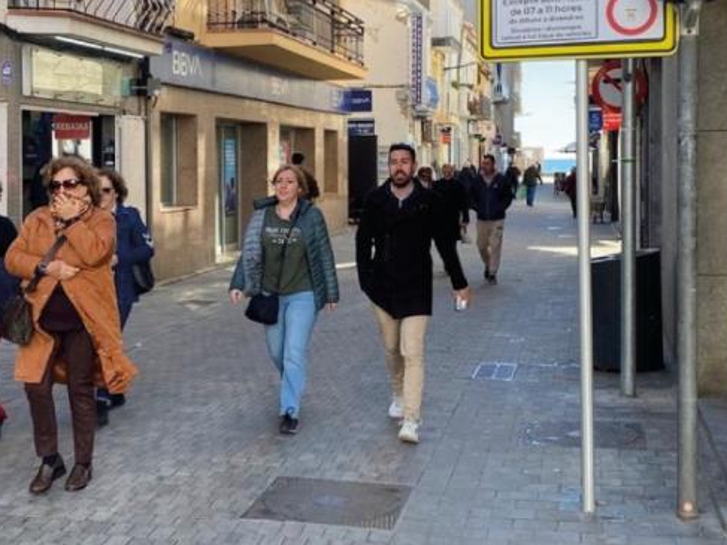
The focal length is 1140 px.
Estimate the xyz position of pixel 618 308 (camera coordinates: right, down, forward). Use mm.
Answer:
(2079, 283, 9430)

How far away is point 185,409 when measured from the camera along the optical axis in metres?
8.06

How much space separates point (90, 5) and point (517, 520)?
9425mm

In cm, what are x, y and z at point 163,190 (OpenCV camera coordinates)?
(-304, -125, 1709)

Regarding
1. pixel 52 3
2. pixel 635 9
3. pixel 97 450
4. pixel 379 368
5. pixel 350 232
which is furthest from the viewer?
pixel 350 232

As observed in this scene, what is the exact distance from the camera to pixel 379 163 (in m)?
33.7

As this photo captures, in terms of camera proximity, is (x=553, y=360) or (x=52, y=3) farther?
(x=52, y=3)

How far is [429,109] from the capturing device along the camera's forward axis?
39543 millimetres

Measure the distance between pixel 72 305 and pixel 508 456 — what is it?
2.71 metres

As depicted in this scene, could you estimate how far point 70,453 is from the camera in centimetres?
673

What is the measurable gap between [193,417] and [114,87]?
7.41 meters

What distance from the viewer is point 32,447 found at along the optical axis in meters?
6.96

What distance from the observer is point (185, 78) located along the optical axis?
53.4ft

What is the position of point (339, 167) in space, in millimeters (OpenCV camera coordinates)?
(-592, -2568, 27746)

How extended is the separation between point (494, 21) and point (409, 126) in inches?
1283

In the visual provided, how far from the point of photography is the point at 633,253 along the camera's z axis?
8.39m

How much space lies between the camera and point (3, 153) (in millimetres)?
11545

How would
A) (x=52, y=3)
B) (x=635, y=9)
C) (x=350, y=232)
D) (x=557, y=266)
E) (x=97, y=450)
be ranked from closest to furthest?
(x=635, y=9), (x=97, y=450), (x=52, y=3), (x=557, y=266), (x=350, y=232)

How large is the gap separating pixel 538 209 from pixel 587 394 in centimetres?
3570

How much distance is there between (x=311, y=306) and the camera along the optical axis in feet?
23.7

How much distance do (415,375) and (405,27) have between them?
30295mm

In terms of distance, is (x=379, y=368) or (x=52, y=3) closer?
(x=379, y=368)

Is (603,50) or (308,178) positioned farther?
(308,178)
